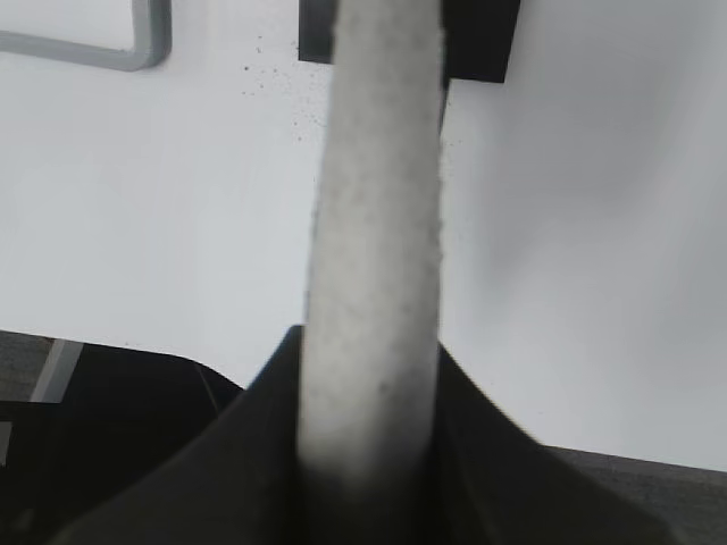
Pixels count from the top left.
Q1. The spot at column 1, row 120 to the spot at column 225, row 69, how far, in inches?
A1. The spot at column 225, row 69 lies at a distance from the spot at column 1, row 120 of about 4.0 in.

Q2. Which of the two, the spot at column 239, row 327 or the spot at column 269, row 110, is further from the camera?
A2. Between the spot at column 239, row 327 and the spot at column 269, row 110, the more distant from the lens is the spot at column 239, row 327.

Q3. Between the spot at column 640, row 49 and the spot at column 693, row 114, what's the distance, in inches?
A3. The estimated distance from the spot at column 693, row 114 to the spot at column 640, row 49 is 1.4 in.

